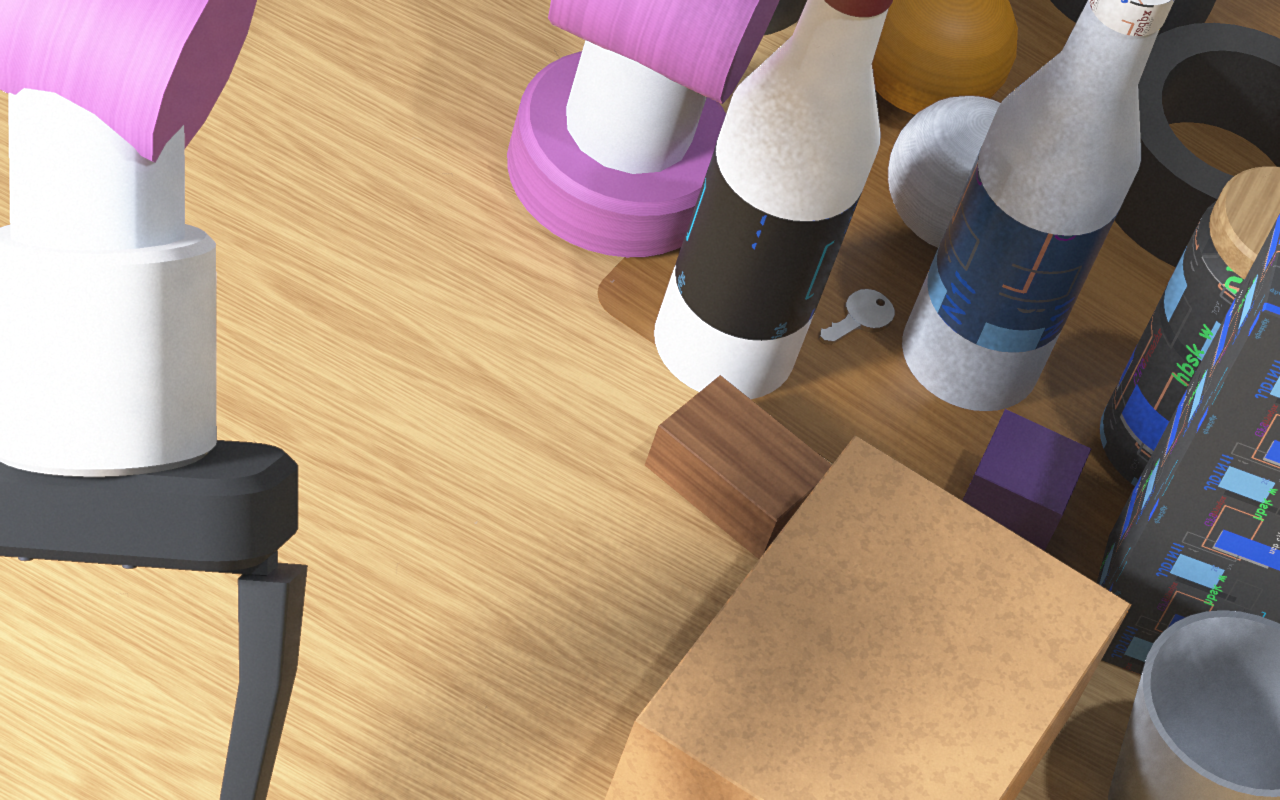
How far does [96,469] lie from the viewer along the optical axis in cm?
113.3

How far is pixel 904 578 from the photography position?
1.378 metres

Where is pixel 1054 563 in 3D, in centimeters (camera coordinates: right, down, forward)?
(15.6, 6.2, 139.7)

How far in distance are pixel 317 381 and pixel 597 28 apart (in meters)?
0.180

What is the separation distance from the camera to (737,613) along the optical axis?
135.2 cm

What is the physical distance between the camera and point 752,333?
4.864ft

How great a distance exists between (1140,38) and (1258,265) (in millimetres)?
99

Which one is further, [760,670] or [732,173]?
[732,173]

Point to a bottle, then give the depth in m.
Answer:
[1034,213], 1.446 m

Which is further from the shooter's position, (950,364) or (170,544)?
(950,364)

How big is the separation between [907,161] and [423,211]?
8.04 inches

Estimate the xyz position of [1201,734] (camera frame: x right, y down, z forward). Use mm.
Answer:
(219, 130, 1442)

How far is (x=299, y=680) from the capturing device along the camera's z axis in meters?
1.391

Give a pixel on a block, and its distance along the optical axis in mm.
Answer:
(1026,478), 1474 mm

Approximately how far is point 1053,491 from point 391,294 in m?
0.281

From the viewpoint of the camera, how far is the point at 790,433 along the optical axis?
147.7cm

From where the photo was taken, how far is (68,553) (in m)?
1.147

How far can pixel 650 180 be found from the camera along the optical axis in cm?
153.4

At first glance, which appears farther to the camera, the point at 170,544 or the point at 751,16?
the point at 751,16
